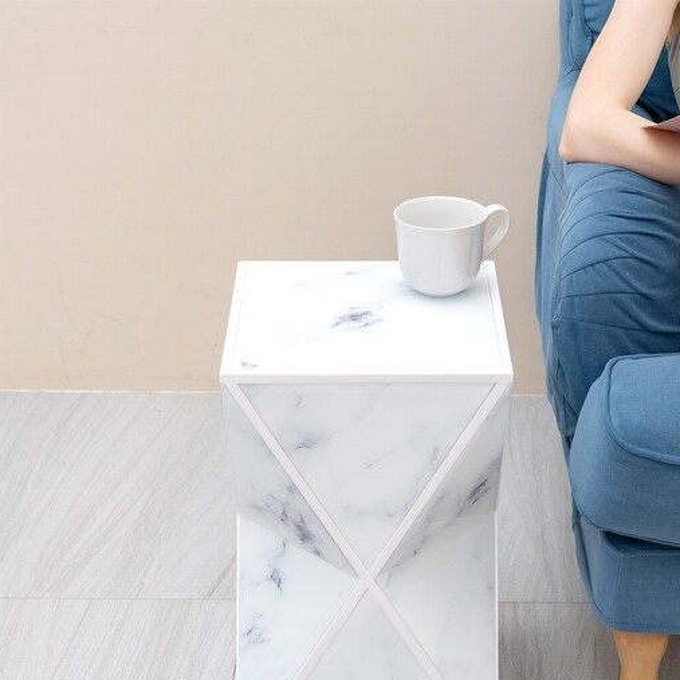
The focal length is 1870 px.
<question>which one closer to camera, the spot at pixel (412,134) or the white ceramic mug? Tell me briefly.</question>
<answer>Going with the white ceramic mug.</answer>
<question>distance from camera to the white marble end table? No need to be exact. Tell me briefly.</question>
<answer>Around 194 cm.</answer>
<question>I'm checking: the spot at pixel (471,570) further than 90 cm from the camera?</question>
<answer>yep</answer>
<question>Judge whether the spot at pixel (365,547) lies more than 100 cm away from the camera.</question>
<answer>yep</answer>
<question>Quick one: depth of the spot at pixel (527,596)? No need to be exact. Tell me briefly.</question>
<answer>That's 229 cm.</answer>
